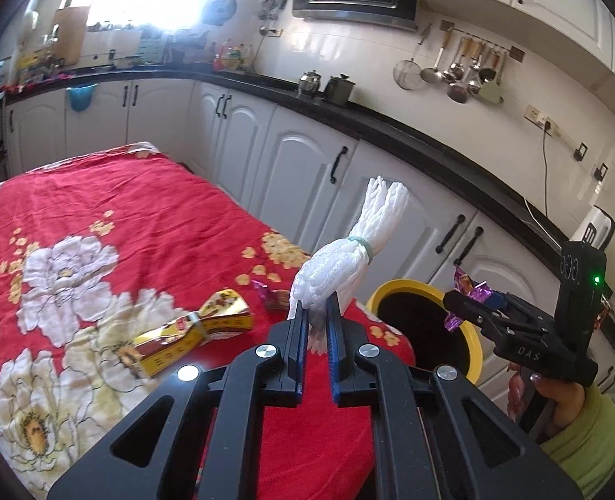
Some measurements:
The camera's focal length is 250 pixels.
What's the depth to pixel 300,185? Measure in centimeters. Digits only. 88.4
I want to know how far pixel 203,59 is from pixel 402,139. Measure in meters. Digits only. 1.736
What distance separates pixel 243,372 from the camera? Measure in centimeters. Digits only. 6.6
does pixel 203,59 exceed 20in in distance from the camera yes
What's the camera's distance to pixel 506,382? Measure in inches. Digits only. 20.9
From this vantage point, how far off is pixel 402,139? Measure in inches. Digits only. 25.9
